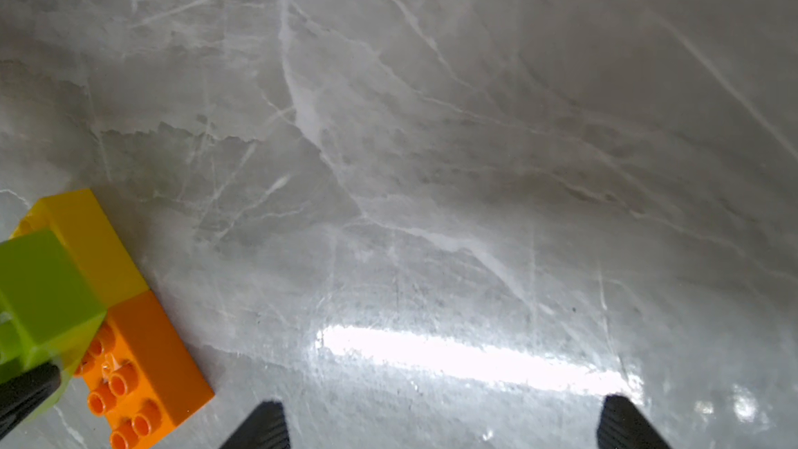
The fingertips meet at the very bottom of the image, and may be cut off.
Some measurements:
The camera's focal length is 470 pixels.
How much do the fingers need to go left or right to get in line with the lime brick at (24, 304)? left 4.6 in
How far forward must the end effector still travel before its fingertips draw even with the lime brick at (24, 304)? roughly 1.5 in
